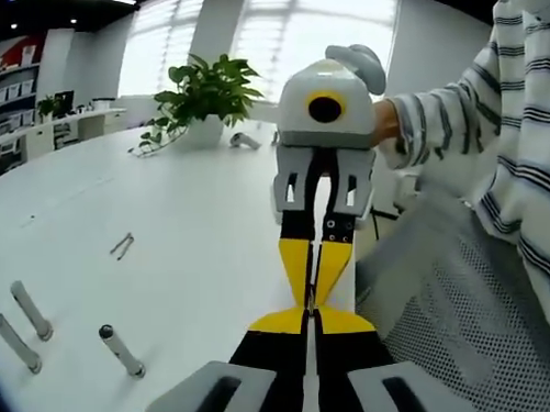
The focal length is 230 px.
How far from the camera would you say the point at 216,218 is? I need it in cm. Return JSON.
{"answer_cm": 39.4}
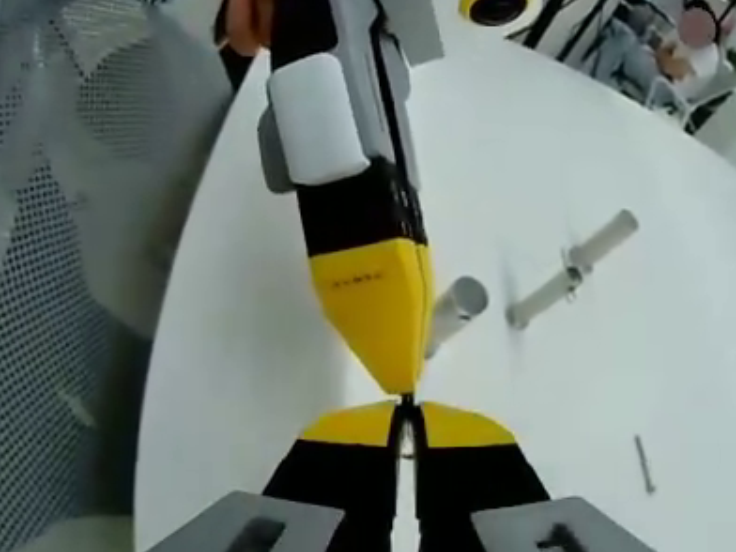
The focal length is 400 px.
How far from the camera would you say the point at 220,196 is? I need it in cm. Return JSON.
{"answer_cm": 23.9}
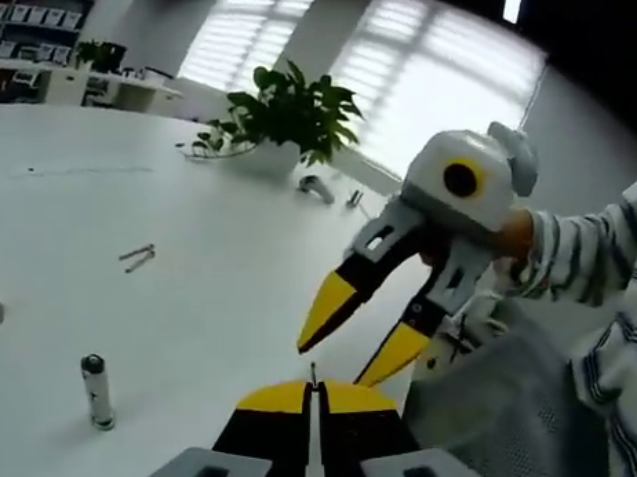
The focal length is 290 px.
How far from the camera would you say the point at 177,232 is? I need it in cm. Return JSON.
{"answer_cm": 36.1}
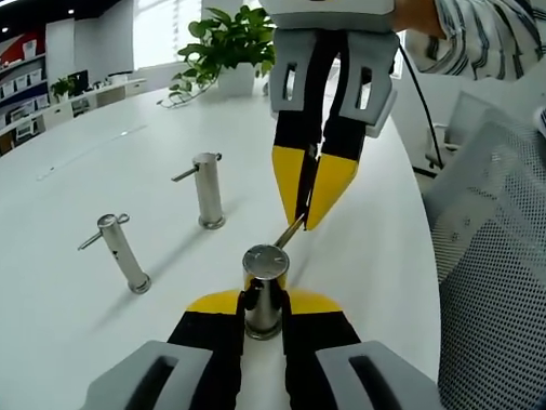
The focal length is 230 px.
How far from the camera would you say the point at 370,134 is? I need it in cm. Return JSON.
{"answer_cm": 11.5}
